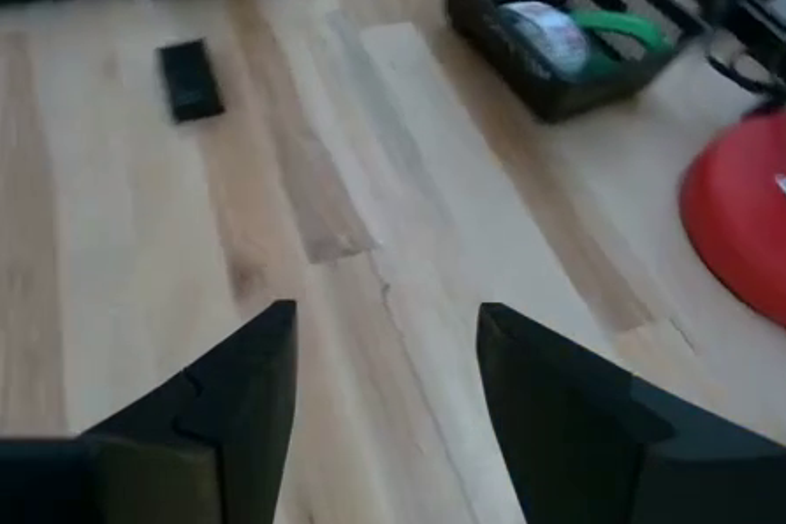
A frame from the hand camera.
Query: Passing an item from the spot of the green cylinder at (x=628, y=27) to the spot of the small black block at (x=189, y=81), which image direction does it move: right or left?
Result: Left
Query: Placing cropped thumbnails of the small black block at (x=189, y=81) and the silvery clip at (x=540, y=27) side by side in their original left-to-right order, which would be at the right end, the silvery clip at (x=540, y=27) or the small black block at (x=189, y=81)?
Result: The silvery clip
